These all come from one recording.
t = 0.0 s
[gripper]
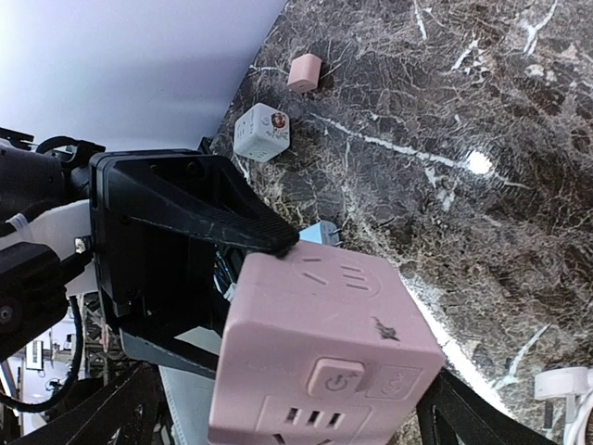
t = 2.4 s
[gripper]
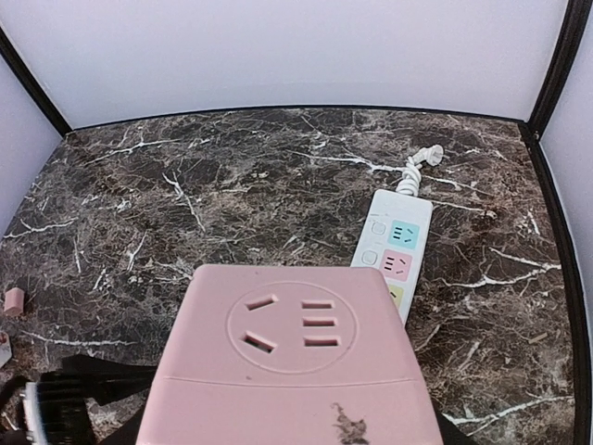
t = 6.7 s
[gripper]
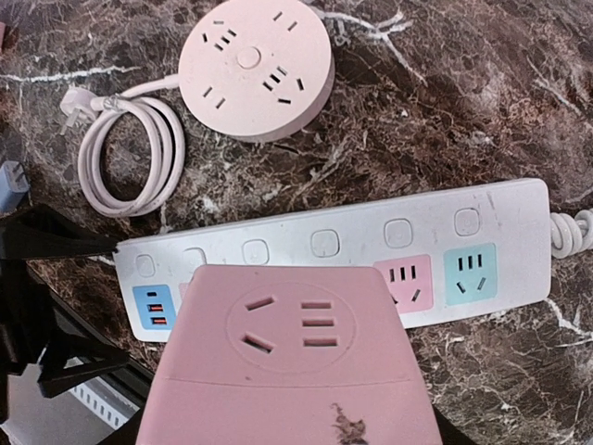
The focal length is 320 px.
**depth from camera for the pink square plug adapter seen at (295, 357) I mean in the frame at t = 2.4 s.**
6.4 cm

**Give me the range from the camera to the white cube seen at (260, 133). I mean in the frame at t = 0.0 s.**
38.9 cm

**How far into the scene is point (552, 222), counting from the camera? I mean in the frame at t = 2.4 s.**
36.0 cm

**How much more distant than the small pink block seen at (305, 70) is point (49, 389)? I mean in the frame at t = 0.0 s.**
181.1 cm

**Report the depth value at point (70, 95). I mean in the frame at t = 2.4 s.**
65.9 cm

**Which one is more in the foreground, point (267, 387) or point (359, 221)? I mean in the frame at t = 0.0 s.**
point (267, 387)

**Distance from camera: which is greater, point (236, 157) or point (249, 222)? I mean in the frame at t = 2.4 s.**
point (236, 157)

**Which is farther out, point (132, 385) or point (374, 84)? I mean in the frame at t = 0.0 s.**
point (374, 84)

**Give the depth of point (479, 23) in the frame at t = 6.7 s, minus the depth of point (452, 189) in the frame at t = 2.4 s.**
-25.0 cm

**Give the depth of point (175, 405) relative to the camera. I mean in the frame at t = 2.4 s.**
5.1 cm

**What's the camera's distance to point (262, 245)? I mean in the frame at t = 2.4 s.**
42.3 cm

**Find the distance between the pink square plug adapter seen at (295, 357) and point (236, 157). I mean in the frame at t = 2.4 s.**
49.3 cm

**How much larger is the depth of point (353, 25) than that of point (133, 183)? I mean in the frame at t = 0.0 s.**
24.4 cm

